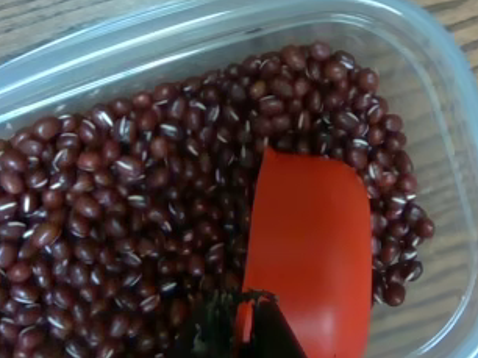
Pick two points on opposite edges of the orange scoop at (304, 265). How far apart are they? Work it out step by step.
True size ≈ 3.1 cm
Endpoints: (246, 259), (371, 274)
Size in the image = √((371 − 246)² + (274 − 259)²) = 126 px
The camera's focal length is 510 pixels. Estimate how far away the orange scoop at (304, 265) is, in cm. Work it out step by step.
Distance from the camera = focal length × true size ÷ size in the image = 510 × 3.1 ÷ 126 = 12.5 cm
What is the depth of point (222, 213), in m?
0.16
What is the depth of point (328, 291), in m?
0.12
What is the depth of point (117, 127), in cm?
14.9
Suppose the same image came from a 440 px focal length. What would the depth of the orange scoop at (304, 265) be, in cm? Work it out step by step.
Distance from the camera = focal length × true size ÷ size in the image = 440 × 3.1 ÷ 126 = 10.8 cm
